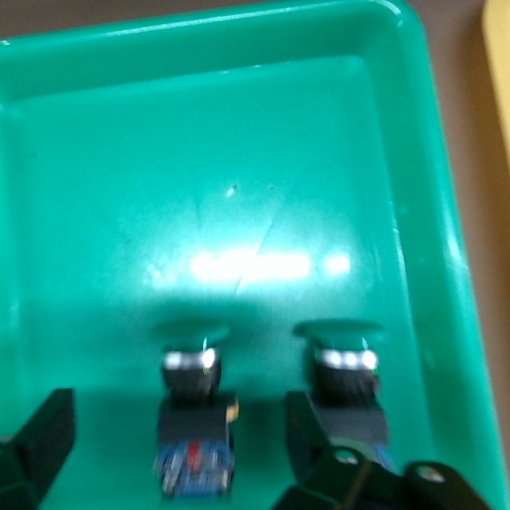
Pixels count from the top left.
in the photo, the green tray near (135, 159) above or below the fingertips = Above.
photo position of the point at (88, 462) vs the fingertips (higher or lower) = Lower.
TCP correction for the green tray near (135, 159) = 3.1 centimetres to the left and 10.5 centimetres up.
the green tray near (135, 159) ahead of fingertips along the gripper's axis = 7.8 centimetres.
